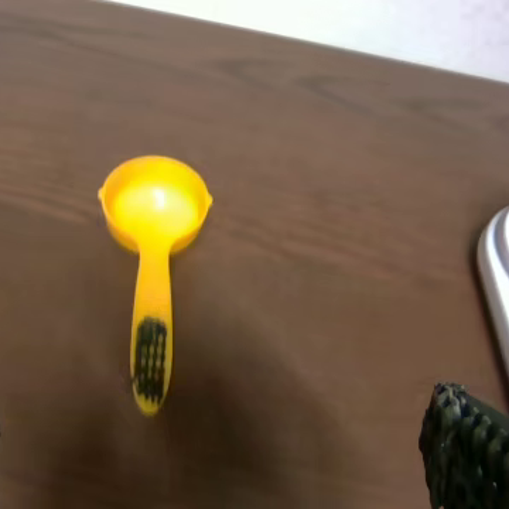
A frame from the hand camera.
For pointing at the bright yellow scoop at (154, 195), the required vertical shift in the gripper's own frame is down.
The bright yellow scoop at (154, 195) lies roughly 8.5 inches from the fingertips.
